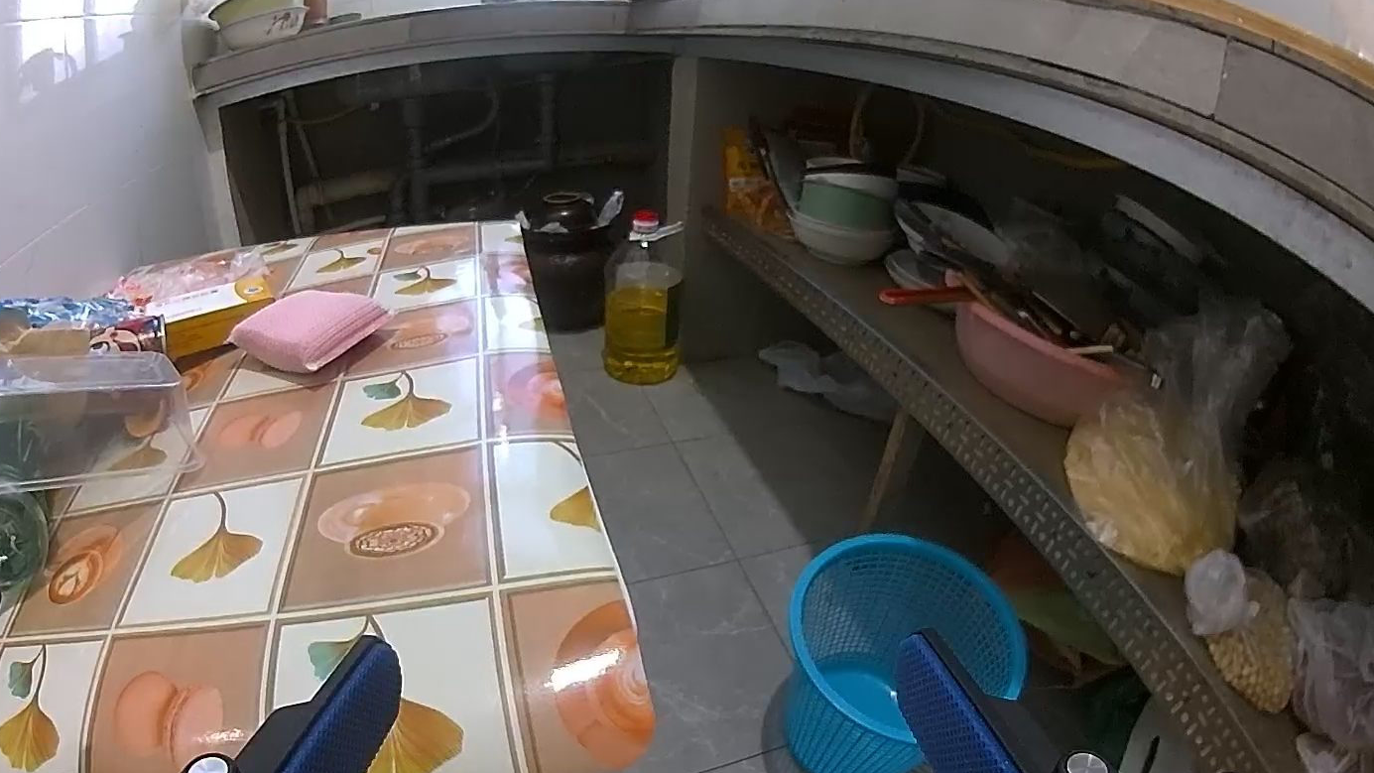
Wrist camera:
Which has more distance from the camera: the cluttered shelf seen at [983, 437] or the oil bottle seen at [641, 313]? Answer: The oil bottle.
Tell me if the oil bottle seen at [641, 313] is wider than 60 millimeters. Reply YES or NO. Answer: YES.
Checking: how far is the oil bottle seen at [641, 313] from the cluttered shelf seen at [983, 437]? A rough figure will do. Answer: Roughly 0.79 meters.
